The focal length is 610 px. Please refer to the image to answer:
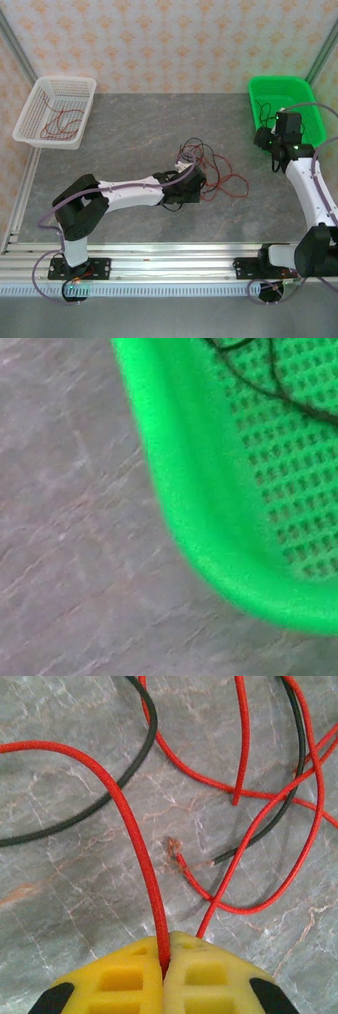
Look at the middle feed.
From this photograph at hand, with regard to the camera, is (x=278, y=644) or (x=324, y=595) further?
(x=278, y=644)

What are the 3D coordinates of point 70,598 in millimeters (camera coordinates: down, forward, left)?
(49, 320, 52)

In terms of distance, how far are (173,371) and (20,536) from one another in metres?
0.123

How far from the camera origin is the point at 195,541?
21.8 centimetres

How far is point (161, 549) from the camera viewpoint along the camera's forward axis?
0.324 m

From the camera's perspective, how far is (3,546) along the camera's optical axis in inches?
13.39

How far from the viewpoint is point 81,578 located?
324 millimetres

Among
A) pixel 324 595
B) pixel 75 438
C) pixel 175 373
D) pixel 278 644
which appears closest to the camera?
pixel 324 595

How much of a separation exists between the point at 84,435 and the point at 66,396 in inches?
1.25

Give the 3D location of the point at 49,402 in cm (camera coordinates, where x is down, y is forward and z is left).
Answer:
(-6.3, 37.8, 7.4)

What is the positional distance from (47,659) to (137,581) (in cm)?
6.2

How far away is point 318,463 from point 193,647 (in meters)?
0.118

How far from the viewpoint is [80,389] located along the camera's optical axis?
378mm

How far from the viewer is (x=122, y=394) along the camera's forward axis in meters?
0.371

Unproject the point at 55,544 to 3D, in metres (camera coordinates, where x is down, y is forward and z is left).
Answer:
(0.021, 0.335, 0.063)

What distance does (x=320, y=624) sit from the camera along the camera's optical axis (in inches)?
7.91

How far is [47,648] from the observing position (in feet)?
1.018

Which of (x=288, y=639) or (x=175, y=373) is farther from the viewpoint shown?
(x=175, y=373)

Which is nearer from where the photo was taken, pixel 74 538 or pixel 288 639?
pixel 288 639

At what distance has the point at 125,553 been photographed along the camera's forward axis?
326 millimetres

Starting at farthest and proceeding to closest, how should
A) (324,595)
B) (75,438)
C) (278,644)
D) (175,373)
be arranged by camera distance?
1. (75,438)
2. (175,373)
3. (278,644)
4. (324,595)

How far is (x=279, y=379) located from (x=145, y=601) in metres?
0.146
